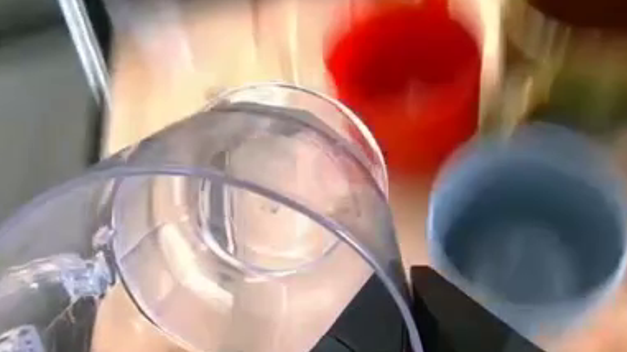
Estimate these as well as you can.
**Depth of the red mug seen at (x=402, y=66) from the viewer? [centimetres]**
34.5

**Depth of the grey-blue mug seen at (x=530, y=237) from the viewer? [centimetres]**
28.8

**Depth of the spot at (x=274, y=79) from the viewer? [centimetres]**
61.1

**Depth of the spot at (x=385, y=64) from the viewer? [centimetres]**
34.3

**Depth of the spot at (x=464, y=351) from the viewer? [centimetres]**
6.7

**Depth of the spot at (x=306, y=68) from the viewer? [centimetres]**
60.8

